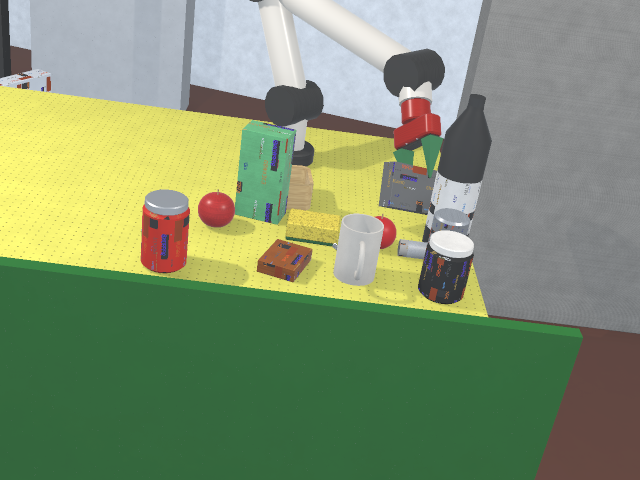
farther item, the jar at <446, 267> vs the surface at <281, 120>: surface at <281, 120>
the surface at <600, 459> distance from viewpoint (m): 2.4
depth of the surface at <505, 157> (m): 2.8
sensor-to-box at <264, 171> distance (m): 1.6
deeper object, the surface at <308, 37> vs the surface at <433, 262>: surface at <308, 37>
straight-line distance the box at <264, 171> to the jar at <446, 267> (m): 0.4
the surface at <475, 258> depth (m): 2.9
